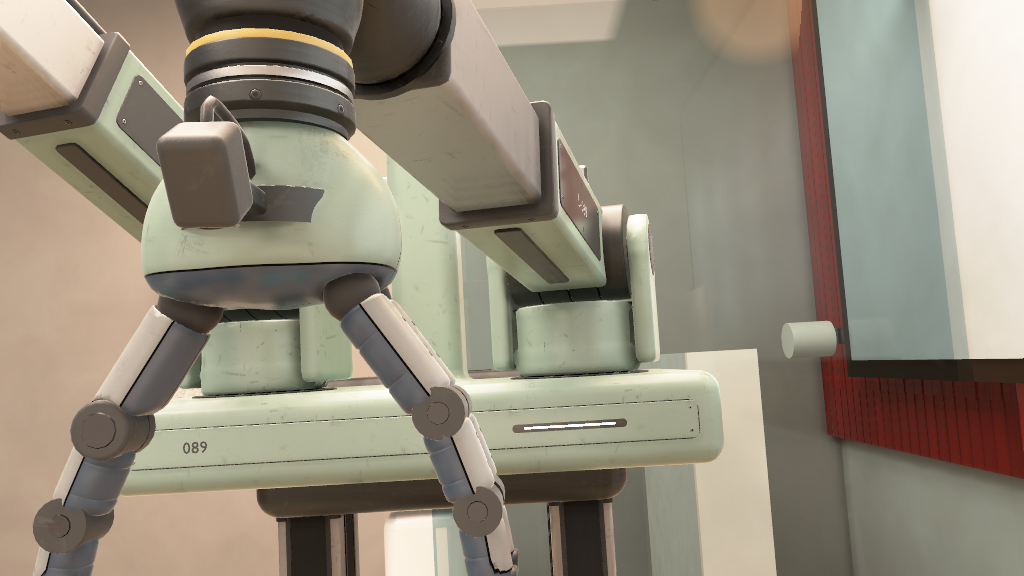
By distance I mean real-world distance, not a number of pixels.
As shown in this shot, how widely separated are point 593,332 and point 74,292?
268.4 cm

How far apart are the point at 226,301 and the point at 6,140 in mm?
3262

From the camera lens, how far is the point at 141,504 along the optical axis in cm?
280.0

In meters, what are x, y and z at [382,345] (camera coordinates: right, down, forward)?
(-0.042, 0.019, 0.256)

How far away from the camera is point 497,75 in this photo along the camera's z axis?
46.8 centimetres

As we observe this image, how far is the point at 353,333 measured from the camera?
25.9 cm

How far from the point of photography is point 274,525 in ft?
9.155

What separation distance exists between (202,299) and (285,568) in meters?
0.831

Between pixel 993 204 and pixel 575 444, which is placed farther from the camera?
pixel 993 204

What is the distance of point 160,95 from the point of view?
2.192ft

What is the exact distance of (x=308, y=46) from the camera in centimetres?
26.6

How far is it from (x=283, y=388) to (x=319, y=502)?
236mm

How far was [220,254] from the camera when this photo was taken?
10.03 inches

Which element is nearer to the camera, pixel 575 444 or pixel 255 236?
pixel 255 236

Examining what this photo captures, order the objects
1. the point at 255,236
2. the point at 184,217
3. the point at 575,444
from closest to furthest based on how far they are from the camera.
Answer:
the point at 184,217
the point at 255,236
the point at 575,444

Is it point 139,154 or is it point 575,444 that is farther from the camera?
point 575,444

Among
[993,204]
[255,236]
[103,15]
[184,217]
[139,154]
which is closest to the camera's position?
[184,217]

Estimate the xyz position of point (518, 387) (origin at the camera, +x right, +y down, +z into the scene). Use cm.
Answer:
(0.6, 9.6, 75.4)

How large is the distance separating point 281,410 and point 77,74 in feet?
1.107

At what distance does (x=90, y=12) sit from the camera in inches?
117.26

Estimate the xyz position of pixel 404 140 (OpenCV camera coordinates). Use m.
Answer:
(-0.061, -0.084, 0.445)

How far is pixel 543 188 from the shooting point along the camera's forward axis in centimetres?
56.3

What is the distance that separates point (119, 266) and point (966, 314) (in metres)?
2.713
